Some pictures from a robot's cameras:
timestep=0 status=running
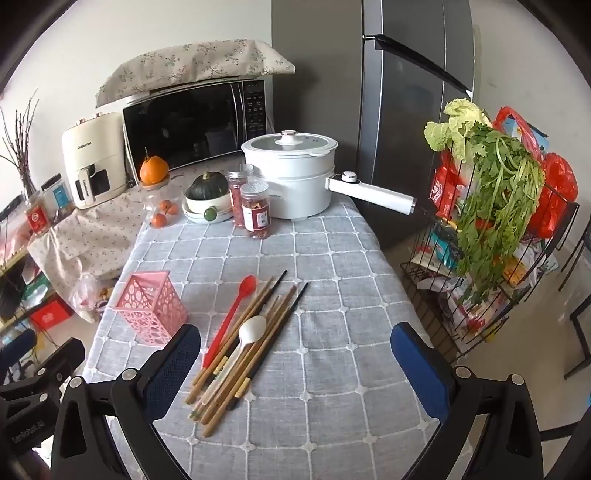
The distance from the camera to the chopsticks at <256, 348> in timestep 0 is 303 mm.
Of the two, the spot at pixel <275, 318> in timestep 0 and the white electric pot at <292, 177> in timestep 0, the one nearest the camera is the spot at pixel <275, 318> in timestep 0.
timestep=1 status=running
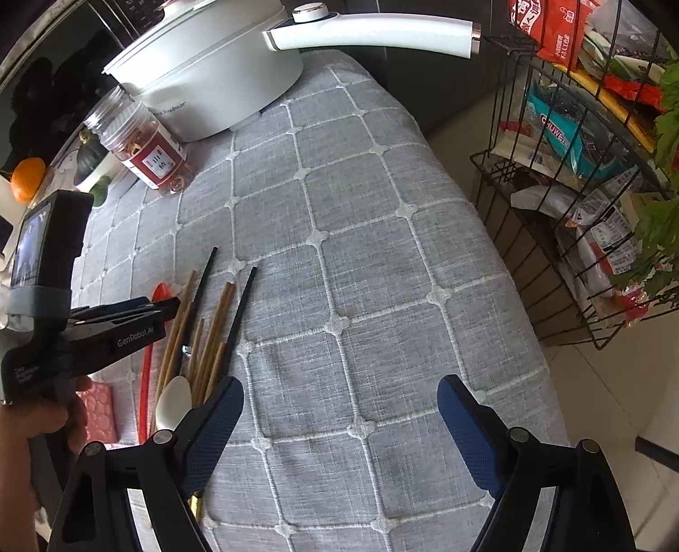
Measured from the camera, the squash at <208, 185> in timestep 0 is 515 mm away.
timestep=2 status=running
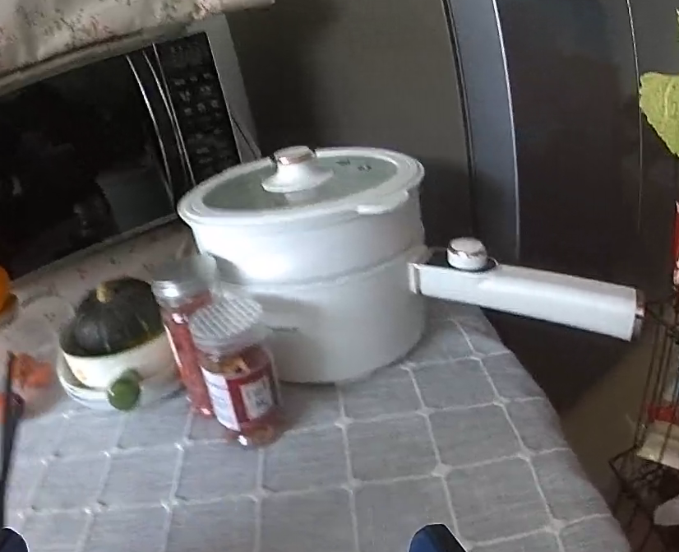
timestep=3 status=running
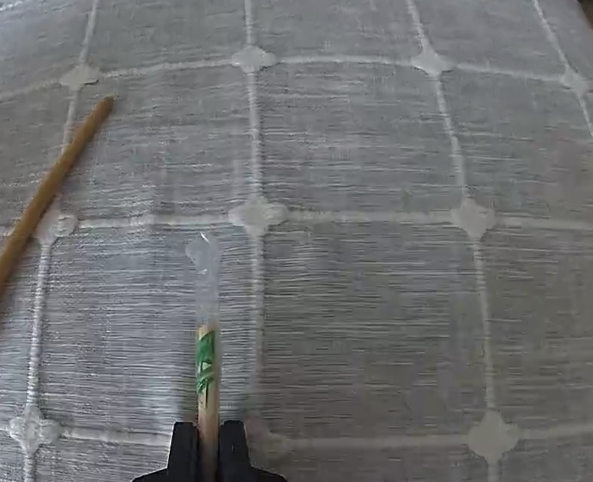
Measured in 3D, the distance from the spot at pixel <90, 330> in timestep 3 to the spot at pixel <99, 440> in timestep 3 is 34 mm.
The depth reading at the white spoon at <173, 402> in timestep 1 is 170 mm.
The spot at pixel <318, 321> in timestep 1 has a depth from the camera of 189 mm.
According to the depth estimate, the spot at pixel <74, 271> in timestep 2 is 615 mm from the camera.
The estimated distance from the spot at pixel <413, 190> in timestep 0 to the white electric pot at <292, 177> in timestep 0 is 594 mm.
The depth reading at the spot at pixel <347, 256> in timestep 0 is 455 mm.
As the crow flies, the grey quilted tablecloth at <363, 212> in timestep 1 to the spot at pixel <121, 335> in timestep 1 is 188 mm.
